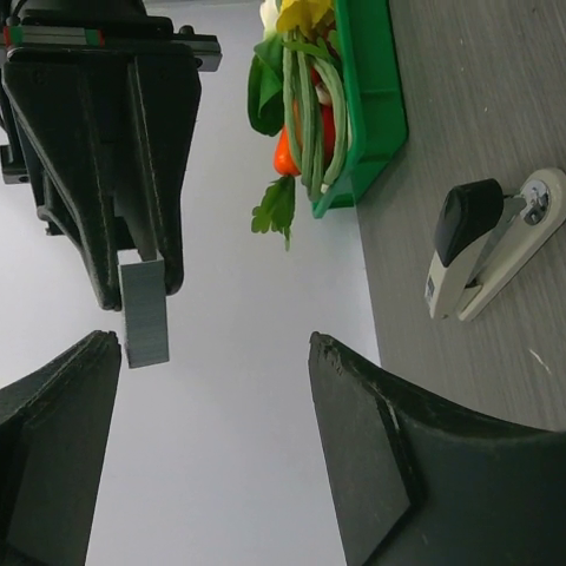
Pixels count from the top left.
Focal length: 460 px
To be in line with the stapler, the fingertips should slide 188 mm right.
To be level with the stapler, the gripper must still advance 134 mm.
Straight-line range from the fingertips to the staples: 28 mm.
